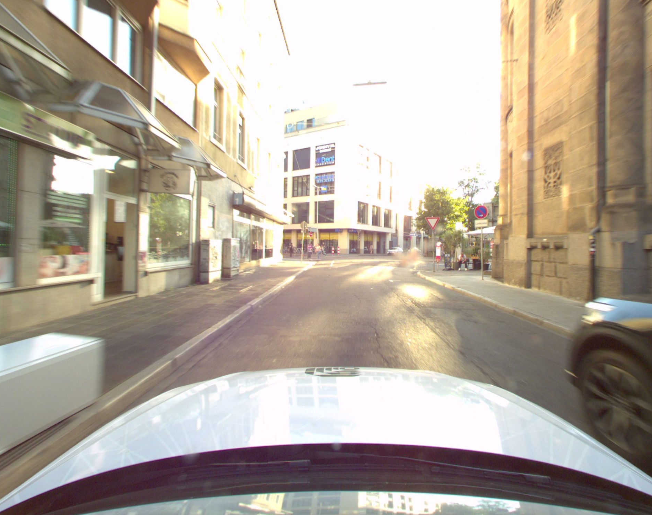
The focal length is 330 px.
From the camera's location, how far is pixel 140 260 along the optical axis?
822 centimetres

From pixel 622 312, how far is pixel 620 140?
7.81m

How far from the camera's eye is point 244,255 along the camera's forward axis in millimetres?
16737

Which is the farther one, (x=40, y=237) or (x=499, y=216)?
(x=499, y=216)

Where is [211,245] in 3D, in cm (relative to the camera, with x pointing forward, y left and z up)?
(1160, 395, 41)

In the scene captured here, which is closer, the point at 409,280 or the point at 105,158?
the point at 105,158

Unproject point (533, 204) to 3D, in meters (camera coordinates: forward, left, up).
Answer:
(11.18, -6.99, 1.77)

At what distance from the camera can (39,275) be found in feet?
17.9

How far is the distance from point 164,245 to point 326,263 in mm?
17003

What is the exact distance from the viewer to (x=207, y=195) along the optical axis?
475 inches

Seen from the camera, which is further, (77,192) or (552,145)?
(552,145)

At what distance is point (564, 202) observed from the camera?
31.7 feet

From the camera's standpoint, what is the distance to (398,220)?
67.9 meters

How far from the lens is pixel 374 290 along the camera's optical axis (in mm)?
10848

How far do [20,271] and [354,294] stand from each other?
7.45 m

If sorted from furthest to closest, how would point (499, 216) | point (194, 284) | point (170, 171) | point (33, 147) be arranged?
point (499, 216) > point (194, 284) > point (170, 171) > point (33, 147)

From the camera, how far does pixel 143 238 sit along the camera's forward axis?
8.26 meters

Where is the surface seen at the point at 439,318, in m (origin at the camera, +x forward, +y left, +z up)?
(6.91, -2.33, -1.22)

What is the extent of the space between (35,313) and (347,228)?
46.2m

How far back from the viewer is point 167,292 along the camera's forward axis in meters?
9.17

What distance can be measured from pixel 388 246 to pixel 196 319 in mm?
59012

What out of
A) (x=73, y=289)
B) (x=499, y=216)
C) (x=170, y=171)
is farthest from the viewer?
(x=499, y=216)

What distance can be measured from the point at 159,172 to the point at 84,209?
205cm
